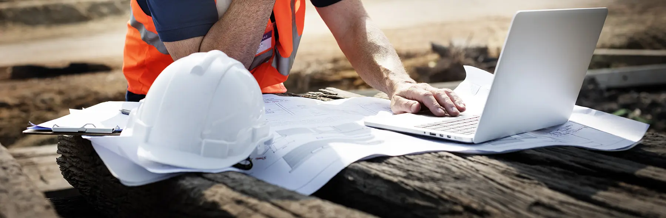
Measure the straight-line distance from the white hard hat at pixel (201, 114) to the clipboard at pixel (76, 130). Use a full sentence. -> A straight line from the white hard hat at pixel (201, 114) to the clipboard at pixel (76, 130) would be 26.6 cm long.
Measure the straight-line distance from the metal clip on clipboard at pixel (84, 129) to the surface at (182, 79). Use a full sentence. -> A straight line from the metal clip on clipboard at pixel (84, 129) to the surface at (182, 79) would be 23.5 cm long.
Measure the straight-line distance from the surface at (241, 79) to the surface at (166, 30). Use a full sentence. -> A straight line from the surface at (241, 79) to the surface at (166, 30) would be 44.9 cm long.
Compared with the white hard hat, is the surface at (166, 30) closer to the camera? True or false? -> False
Please report the distance between the lens and the clipboard at pixel (76, 130). Use a full sentence. -> The distance between the lens and the clipboard at pixel (76, 130) is 118.2 cm.
Need depth of the metal clip on clipboard at pixel (84, 129) from the camera. Use a full sentence. -> The depth of the metal clip on clipboard at pixel (84, 129) is 118.6 cm.
Where along the depth axis is the surface at (182, 79), counting from the camera? Use a full sentence. -> The range from the camera to the surface at (182, 79) is 108.5 cm.
The surface at (205, 70) — depth? Use a full sentence. -> The surface at (205, 70) lies at roughly 108.9 cm from the camera.
